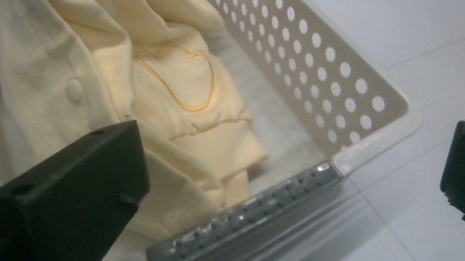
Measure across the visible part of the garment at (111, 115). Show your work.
Physical span: about 16.6 cm
Edges: (0, 115), (250, 115)
Span in pixels = 250 - 0 = 250 px
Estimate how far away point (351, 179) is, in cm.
22.4
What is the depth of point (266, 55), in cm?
25.1
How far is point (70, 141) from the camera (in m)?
0.129
